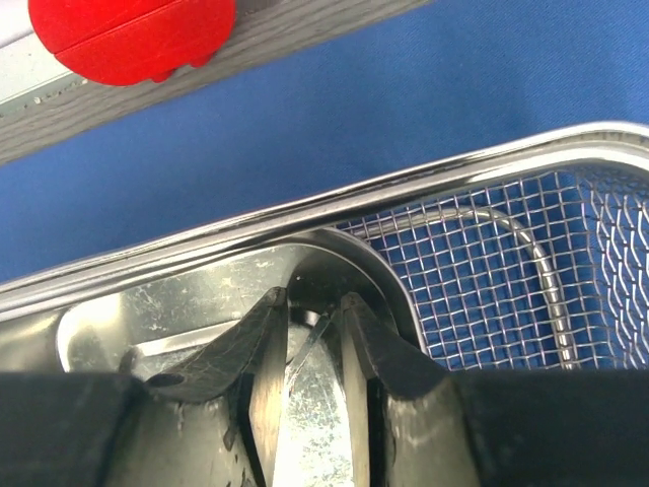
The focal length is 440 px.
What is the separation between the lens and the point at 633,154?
7.1cm

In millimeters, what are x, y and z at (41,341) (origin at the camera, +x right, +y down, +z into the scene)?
(-112, 39, 171)

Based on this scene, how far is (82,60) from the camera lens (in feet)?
0.464

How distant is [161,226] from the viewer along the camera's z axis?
167 millimetres

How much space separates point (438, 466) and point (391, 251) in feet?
0.368

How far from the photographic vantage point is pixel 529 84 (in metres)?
0.133

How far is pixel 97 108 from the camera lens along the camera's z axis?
0.550 feet

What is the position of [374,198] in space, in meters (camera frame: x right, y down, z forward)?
(0.009, -0.008, 0.082)

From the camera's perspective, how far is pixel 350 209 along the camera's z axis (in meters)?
0.083

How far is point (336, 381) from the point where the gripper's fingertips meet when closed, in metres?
0.039

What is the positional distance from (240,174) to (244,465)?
11.0cm

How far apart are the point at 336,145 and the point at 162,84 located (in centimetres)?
6.9

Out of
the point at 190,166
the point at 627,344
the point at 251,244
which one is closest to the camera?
the point at 251,244

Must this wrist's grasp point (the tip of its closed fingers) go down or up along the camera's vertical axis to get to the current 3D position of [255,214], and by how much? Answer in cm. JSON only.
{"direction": "up", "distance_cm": 2.6}

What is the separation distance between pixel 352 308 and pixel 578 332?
0.077 m

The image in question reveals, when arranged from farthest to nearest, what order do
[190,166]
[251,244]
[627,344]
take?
[190,166], [627,344], [251,244]

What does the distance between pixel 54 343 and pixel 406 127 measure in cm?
15.8

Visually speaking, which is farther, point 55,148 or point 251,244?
point 55,148

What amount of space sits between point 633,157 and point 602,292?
0.251ft

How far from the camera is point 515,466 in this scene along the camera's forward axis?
0.030 meters

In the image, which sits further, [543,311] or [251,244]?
[543,311]

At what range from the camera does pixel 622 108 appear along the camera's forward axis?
5.10 inches

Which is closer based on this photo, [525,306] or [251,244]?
[251,244]

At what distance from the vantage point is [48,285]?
10.2cm

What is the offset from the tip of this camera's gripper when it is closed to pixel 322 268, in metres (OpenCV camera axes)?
(0.004, -0.011, 0.007)

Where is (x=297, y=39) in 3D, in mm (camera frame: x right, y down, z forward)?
(-9, -69, 147)

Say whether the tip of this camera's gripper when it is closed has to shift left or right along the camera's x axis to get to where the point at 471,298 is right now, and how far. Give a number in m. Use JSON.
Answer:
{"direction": "right", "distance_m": 0.053}
